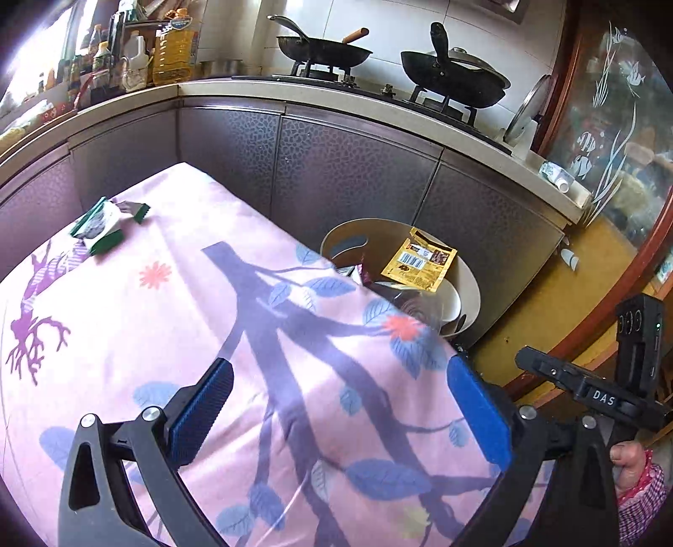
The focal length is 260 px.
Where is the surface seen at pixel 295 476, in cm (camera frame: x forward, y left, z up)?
(11.2, 2.3, -10.4)

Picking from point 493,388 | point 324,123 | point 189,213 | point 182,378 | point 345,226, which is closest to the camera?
point 493,388

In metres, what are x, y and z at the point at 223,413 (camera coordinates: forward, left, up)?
(0.126, 0.067, -0.073)

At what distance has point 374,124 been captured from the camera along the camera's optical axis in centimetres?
46.8

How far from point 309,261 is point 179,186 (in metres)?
0.213

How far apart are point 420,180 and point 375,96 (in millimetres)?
233

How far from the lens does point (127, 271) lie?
0.175m

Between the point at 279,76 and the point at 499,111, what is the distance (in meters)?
0.813

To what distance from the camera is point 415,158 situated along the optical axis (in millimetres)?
489

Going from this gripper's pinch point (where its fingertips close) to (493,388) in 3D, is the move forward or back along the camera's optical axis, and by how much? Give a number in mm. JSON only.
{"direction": "back", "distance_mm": 51}

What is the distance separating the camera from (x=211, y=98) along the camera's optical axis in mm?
508

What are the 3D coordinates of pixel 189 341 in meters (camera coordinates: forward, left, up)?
(0.152, 0.101, -0.037)

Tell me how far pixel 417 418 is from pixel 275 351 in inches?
4.06

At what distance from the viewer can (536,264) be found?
52.7cm

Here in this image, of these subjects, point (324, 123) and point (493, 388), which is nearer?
point (493, 388)

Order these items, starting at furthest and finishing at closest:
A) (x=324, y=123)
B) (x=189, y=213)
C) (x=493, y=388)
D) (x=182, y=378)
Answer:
(x=324, y=123)
(x=189, y=213)
(x=182, y=378)
(x=493, y=388)

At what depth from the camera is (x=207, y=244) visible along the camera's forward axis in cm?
21.6

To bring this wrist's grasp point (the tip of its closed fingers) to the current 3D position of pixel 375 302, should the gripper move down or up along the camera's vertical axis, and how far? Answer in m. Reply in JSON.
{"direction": "up", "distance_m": 0.023}

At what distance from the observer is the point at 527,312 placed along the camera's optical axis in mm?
594

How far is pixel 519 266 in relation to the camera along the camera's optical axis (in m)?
0.552

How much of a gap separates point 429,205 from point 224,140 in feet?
1.890

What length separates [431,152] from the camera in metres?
0.468

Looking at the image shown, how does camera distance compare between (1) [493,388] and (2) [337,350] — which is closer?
(1) [493,388]

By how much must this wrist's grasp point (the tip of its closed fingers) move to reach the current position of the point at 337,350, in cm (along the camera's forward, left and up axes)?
(3.6, 0.0, -0.7)

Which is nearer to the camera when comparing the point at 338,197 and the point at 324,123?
the point at 324,123

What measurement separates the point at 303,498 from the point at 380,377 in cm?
8.8

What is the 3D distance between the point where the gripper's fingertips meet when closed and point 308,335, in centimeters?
4.8
